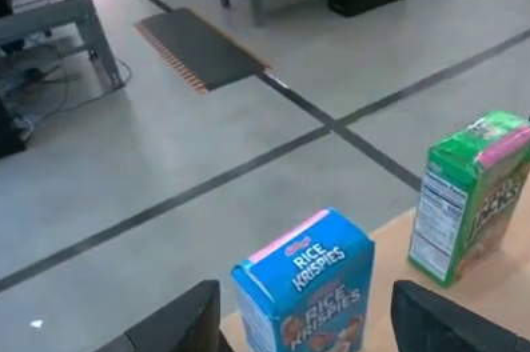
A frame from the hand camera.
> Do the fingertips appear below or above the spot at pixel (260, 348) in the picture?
above
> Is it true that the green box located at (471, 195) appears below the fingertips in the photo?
no
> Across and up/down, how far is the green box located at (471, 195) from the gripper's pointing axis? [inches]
right 4.7; down 0.8
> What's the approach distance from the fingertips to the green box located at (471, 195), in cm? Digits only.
17.3
